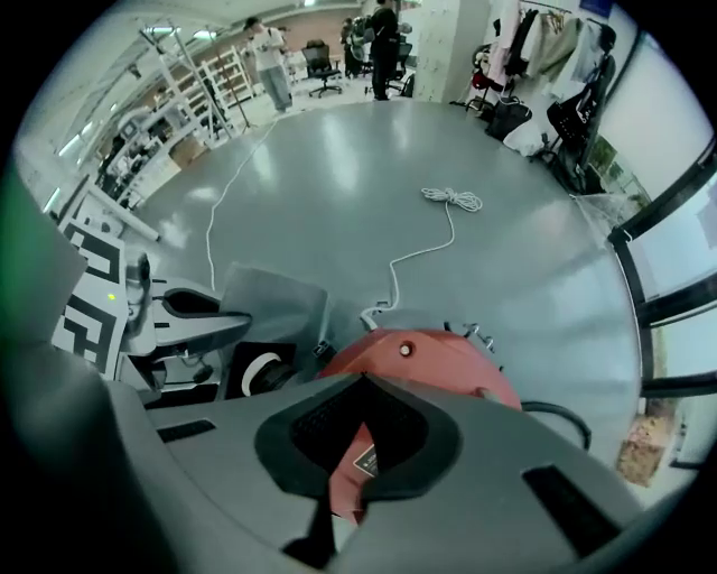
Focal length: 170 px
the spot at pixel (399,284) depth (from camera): 22.7 inches
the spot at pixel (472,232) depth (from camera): 25.4 inches
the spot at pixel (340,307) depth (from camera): 21.9 inches
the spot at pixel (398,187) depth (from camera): 28.7 inches
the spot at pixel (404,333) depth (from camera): 5.0 inches
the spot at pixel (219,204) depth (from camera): 29.9 inches
